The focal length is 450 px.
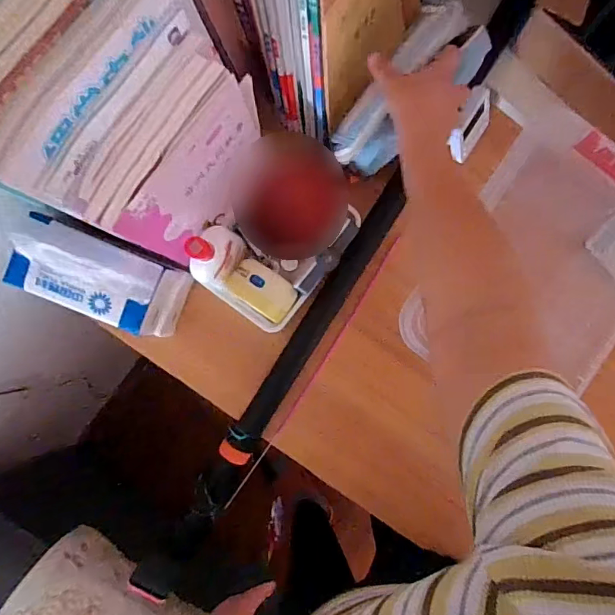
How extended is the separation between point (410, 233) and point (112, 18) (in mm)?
398

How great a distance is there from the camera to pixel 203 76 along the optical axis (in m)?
0.413

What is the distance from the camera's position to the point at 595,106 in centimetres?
55.3

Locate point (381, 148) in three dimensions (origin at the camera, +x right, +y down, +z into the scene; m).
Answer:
(0.094, -0.192, 0.554)

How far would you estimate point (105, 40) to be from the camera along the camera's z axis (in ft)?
1.257

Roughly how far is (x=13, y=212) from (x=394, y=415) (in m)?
0.521

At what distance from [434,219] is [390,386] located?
249mm

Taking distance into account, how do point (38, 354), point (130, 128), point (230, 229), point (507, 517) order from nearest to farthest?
point (507, 517) → point (130, 128) → point (230, 229) → point (38, 354)

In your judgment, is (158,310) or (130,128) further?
(158,310)

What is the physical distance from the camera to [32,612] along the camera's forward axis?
2.356 feet

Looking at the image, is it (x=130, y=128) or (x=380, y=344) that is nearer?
(x=130, y=128)

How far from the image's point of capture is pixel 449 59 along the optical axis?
20.33 inches

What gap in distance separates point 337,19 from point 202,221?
0.837ft

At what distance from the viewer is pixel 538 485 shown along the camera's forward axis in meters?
0.204

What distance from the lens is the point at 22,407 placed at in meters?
0.855

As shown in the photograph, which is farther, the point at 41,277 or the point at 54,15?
the point at 41,277

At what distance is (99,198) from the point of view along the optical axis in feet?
1.346

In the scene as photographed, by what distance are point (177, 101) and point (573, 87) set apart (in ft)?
1.623

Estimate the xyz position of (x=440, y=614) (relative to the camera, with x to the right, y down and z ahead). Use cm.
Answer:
(6.6, 15.3, 20.4)

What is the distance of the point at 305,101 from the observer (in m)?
0.569

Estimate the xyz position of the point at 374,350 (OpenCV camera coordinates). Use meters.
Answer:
(0.100, 0.064, 0.635)

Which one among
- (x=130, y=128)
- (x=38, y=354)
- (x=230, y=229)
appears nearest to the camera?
(x=130, y=128)

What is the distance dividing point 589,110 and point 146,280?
59.5 centimetres
